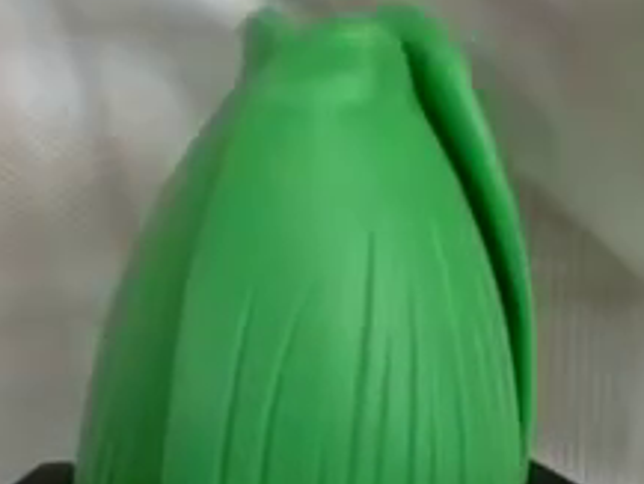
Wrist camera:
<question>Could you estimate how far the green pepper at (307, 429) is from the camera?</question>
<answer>It's roughly 2.9 inches from the lens.</answer>
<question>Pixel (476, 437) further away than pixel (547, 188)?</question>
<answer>no</answer>
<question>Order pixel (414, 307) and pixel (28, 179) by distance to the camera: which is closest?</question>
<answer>Pixel (414, 307), I think.</answer>
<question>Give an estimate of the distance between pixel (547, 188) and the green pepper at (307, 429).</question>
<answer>About 2.2 inches, straight-line.</answer>
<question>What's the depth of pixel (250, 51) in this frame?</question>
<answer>3.5 inches.</answer>
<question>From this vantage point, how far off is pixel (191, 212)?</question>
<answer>Pixel (191, 212) sits about 3.2 inches away.</answer>
